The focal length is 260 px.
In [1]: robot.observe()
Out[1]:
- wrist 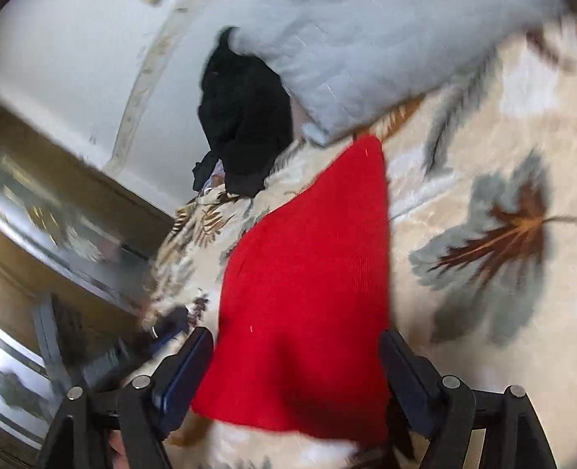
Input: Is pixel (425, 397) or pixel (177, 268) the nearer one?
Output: Pixel (425, 397)
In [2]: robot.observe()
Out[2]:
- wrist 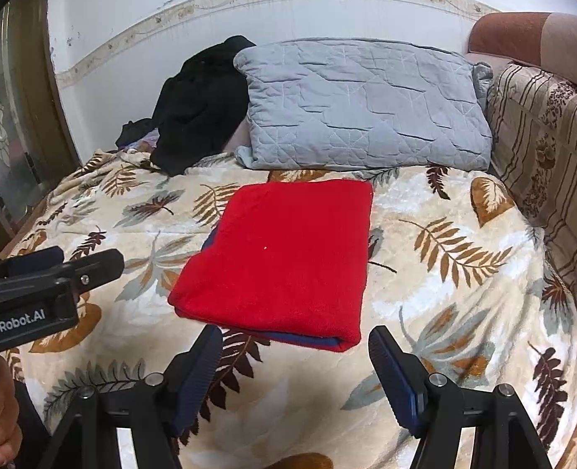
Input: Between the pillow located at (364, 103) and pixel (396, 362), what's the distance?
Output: 19.8 inches
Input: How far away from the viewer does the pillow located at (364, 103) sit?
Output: 18.0 inches
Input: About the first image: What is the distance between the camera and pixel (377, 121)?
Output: 12.6 inches
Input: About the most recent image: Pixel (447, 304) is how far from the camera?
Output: 9.6 inches
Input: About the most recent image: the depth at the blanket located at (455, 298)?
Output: 9.7 inches
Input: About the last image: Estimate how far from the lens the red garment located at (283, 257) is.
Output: 10.7 inches
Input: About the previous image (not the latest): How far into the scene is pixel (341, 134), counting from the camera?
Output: 13.7 inches
